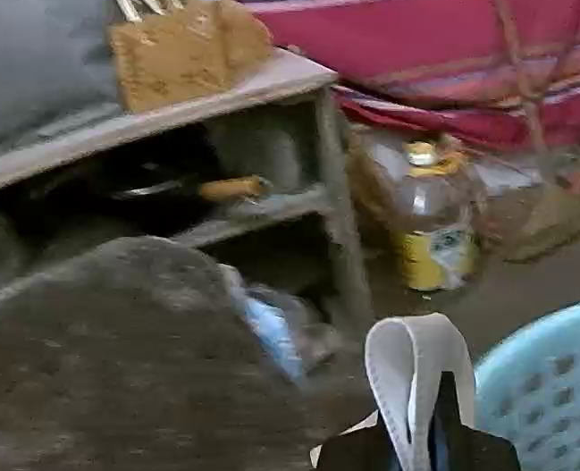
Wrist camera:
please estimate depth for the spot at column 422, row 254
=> It's 106.4 cm away.
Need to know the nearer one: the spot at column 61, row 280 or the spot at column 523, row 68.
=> The closer one is the spot at column 61, row 280.
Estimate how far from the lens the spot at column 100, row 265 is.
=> I'd estimate 45.1 cm.
